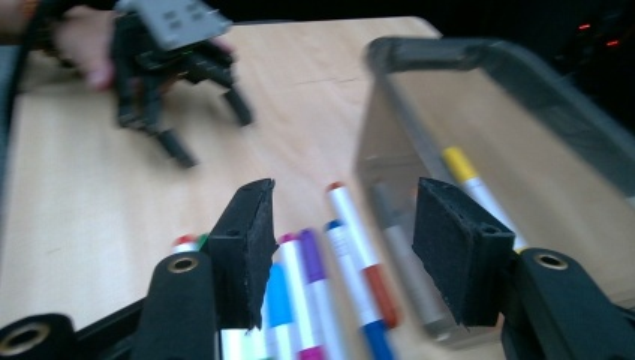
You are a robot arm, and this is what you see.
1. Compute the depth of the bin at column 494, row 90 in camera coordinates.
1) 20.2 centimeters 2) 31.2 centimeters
2
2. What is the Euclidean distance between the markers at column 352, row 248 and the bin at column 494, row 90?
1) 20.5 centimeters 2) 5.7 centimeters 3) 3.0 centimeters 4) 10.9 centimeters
1
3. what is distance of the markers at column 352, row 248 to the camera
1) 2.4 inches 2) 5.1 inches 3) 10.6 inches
3
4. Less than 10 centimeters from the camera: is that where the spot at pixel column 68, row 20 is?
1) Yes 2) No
2
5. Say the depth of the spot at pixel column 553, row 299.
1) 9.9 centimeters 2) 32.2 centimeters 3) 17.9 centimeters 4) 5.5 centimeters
4
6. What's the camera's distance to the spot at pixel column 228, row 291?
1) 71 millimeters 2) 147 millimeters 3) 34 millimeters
1
